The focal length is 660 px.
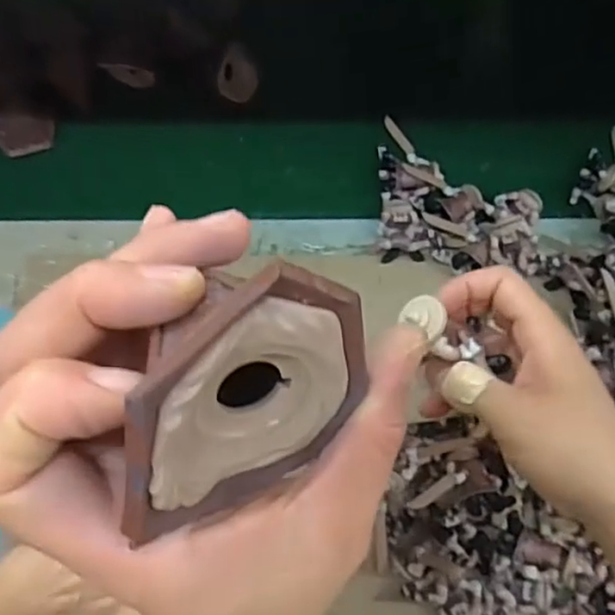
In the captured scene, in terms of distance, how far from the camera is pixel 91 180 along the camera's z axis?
2.175 ft

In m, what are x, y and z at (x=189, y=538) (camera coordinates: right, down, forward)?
(-0.027, 0.052, 0.148)

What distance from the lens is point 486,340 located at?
36.6 cm

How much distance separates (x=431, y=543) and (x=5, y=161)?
0.531m

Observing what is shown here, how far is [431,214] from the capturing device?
599 millimetres

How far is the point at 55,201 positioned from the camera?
659mm

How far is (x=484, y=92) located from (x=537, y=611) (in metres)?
0.655

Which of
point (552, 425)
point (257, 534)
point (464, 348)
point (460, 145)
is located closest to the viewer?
point (257, 534)

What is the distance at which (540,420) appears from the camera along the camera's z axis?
11.38 inches

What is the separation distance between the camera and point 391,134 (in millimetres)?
636

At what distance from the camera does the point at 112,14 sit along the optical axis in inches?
24.28

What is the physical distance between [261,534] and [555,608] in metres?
0.466

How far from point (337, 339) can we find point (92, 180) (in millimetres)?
578

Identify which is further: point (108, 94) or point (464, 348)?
point (108, 94)

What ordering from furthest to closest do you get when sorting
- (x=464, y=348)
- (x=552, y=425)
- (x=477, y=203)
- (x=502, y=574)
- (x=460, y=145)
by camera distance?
(x=460, y=145) > (x=477, y=203) > (x=502, y=574) > (x=464, y=348) > (x=552, y=425)

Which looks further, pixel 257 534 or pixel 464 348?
pixel 464 348

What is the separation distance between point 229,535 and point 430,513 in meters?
0.420

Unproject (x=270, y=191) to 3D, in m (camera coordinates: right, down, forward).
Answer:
(-0.037, -0.117, 0.665)

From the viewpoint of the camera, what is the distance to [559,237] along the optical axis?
0.629 m

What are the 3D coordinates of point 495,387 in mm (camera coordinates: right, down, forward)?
(85, 36, 296)

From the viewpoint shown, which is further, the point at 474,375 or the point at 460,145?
the point at 460,145

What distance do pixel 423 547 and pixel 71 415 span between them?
0.447 metres

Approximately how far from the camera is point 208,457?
15.0cm
